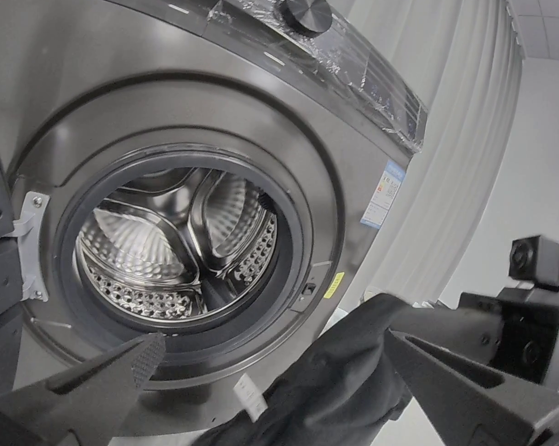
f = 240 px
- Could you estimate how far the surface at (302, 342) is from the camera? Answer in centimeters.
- 44.3 centimeters.
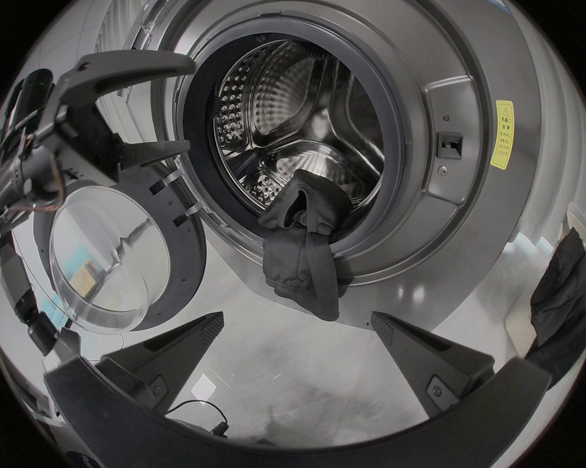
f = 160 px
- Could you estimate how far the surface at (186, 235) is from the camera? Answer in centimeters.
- 28.7 centimeters.
